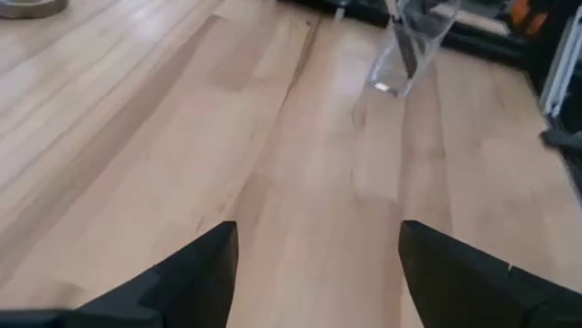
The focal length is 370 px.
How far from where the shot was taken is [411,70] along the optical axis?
462 mm

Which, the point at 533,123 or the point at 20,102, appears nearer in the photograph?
the point at 20,102

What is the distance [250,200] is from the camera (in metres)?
0.30

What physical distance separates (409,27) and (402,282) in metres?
0.31

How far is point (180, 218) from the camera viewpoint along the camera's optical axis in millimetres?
274

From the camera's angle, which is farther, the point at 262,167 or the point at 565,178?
the point at 565,178

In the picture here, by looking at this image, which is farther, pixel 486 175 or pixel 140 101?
pixel 486 175

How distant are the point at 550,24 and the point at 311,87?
1.261 ft

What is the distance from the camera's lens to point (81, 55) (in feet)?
1.26

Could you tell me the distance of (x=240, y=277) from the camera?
252 mm

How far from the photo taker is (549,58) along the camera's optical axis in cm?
54.2

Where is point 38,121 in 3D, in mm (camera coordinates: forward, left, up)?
(311, 216, 36)

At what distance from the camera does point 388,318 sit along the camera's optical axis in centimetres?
25.3

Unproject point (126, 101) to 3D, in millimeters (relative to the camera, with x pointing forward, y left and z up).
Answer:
(351, 158, 60)

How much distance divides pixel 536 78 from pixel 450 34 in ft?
0.47

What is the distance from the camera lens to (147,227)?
263 mm

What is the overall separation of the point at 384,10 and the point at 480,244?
1.337ft

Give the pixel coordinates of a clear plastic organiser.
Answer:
[409,32]
